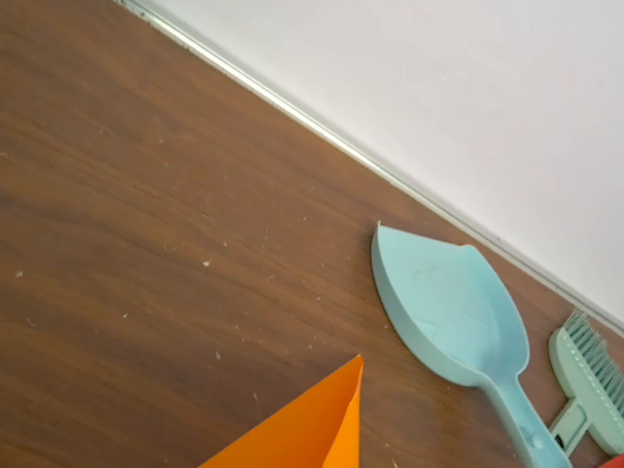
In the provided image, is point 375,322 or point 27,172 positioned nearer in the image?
point 27,172

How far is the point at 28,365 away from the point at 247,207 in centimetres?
15.4

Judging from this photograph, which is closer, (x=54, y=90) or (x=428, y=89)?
(x=54, y=90)

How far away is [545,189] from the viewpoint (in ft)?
1.492

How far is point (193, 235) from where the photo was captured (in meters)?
0.272

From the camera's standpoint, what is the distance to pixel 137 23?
343mm

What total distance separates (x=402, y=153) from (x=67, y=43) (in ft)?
0.951

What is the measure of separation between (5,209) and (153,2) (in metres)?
0.218

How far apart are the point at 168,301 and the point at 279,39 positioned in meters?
0.242

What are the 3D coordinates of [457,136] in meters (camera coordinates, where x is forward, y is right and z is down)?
(0.426, 0.136, -0.084)

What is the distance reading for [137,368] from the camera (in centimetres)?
21.5

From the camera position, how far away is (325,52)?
0.390m

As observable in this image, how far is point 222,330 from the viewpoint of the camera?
0.821 feet

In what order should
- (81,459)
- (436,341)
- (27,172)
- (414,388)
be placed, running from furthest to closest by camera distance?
(436,341) > (414,388) > (27,172) > (81,459)

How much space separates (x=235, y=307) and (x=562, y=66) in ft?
1.047

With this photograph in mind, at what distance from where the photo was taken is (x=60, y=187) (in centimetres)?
24.2

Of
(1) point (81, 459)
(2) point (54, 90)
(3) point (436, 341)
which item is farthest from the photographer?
(3) point (436, 341)

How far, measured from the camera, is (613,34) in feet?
1.150

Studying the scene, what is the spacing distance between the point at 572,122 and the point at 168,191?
34.8 centimetres

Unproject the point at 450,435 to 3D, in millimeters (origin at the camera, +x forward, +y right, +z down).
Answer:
(303, 93, 126)

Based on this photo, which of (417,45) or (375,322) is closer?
(375,322)

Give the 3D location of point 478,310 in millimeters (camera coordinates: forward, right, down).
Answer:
(386, 142, 62)

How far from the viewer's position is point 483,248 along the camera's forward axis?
457 mm
